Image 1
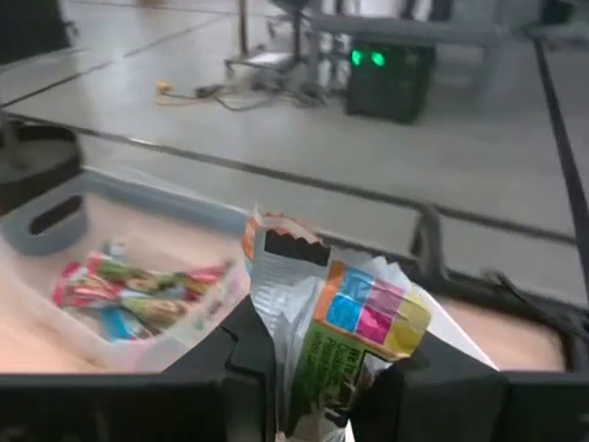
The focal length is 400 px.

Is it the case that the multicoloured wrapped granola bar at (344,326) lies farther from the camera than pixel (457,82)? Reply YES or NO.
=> NO.
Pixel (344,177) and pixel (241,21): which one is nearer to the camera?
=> Pixel (344,177).
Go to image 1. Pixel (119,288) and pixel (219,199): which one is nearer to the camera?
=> Pixel (119,288).
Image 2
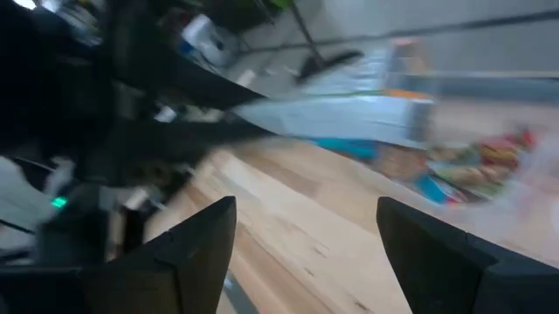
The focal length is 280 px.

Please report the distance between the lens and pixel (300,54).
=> 3.03 m.
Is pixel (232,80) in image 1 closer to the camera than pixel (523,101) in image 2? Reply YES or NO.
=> NO.
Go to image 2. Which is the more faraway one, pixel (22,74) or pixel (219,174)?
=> Pixel (219,174).
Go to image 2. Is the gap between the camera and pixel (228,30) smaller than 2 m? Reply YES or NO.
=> NO.
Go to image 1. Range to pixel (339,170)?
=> 2.31 m.
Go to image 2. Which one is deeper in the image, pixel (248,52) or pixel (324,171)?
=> Pixel (248,52).
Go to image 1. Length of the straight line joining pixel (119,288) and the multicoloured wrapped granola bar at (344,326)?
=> 0.29 m.
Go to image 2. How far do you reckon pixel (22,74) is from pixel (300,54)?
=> 3.13 m.
